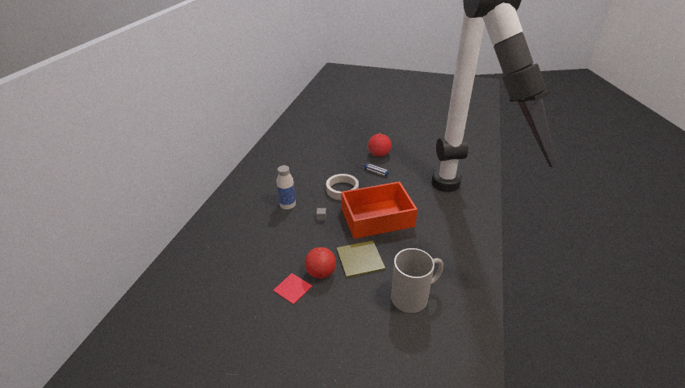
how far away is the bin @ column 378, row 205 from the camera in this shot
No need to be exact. 1123 millimeters.
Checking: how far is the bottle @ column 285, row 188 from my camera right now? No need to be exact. 1077 millimeters.
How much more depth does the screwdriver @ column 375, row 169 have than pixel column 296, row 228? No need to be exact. 178 millimeters.
